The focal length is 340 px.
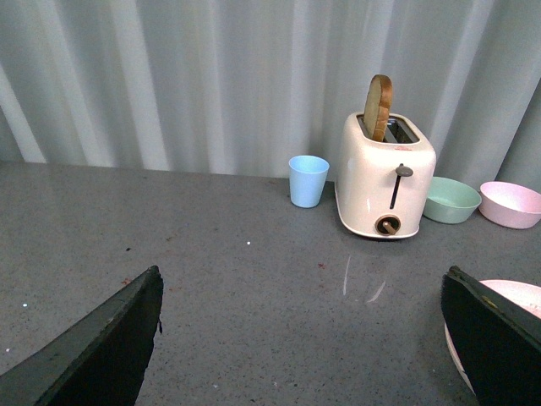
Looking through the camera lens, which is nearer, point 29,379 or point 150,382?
point 29,379

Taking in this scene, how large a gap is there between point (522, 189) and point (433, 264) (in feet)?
1.098

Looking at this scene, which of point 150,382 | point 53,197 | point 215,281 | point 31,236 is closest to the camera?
point 150,382

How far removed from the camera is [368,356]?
387 mm

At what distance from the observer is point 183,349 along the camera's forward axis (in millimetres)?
390

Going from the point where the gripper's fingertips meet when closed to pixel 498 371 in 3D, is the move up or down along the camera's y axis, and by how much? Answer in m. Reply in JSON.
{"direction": "down", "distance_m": 0.017}

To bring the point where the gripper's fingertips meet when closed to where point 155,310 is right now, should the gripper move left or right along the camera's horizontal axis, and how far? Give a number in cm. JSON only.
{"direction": "left", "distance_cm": 4.1}

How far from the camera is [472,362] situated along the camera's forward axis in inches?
3.40

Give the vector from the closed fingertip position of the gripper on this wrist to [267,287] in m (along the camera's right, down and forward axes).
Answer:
(-0.013, 0.091, 0.378)

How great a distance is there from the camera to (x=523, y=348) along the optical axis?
0.234 ft

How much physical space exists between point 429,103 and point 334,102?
0.188 meters

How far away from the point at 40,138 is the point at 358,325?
2.623 ft

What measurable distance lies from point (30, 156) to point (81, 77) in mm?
268

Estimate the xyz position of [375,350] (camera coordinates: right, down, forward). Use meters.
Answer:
(0.124, 0.167, 0.394)

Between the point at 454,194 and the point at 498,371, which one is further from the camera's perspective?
the point at 454,194

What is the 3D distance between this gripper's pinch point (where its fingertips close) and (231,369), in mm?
315

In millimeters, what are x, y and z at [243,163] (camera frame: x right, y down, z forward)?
(-63, -102, 782)

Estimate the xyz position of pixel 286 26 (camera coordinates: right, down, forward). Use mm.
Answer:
(31, -332, 615)

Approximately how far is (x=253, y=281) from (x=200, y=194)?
283 millimetres

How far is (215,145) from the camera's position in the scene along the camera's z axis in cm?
75.2

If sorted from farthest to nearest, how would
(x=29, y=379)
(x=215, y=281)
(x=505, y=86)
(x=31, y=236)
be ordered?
(x=505, y=86)
(x=31, y=236)
(x=215, y=281)
(x=29, y=379)

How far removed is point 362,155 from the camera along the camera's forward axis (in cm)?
51.9

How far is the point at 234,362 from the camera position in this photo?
14.85 inches

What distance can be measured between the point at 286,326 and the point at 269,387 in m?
0.083

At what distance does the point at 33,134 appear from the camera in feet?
2.512

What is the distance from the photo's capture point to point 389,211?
0.539 m

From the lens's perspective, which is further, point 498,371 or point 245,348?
point 245,348
